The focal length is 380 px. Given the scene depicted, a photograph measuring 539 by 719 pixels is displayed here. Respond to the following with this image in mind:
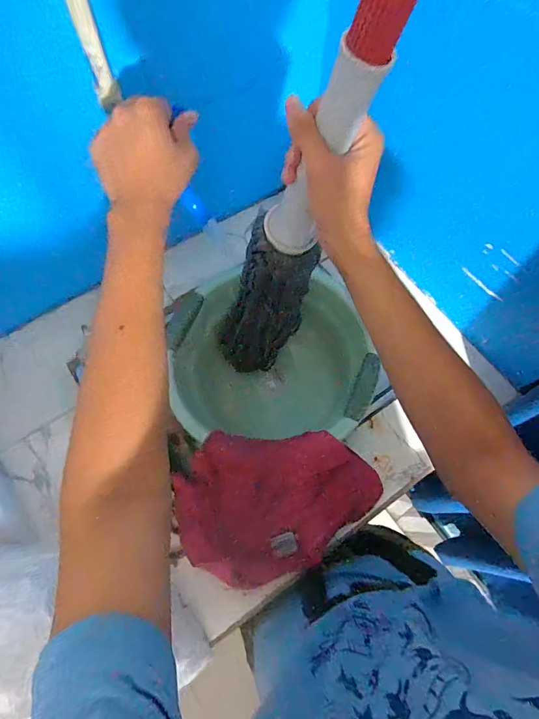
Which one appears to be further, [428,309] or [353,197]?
[428,309]

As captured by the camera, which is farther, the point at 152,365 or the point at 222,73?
the point at 222,73

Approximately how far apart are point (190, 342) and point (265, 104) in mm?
417

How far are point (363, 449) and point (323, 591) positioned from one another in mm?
222

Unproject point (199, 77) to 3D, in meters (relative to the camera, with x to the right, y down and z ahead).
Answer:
(-0.114, -0.457, 0.621)

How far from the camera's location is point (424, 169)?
1.896 feet

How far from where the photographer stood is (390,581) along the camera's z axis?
1.548ft

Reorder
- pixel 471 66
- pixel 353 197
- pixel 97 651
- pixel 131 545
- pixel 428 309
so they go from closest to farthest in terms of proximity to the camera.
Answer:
pixel 97 651 → pixel 131 545 → pixel 353 197 → pixel 471 66 → pixel 428 309

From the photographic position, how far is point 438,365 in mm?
342

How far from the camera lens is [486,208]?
538mm

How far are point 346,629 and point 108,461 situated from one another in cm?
28.6

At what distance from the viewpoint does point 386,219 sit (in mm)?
697

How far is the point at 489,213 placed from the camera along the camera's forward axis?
0.54m

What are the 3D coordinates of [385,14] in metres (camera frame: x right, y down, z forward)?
(0.067, -0.200, 0.222)

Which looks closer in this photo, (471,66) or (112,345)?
(112,345)

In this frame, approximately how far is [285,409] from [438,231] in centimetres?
41.4

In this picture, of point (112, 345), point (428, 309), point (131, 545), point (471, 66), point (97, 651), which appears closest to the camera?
point (97, 651)

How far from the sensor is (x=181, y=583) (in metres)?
0.54

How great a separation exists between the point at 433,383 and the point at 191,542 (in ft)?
1.38

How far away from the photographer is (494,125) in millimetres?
483

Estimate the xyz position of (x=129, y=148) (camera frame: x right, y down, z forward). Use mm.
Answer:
(-121, -182, 331)

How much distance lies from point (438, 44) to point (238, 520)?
69.4 centimetres

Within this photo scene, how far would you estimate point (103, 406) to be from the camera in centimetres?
27.4
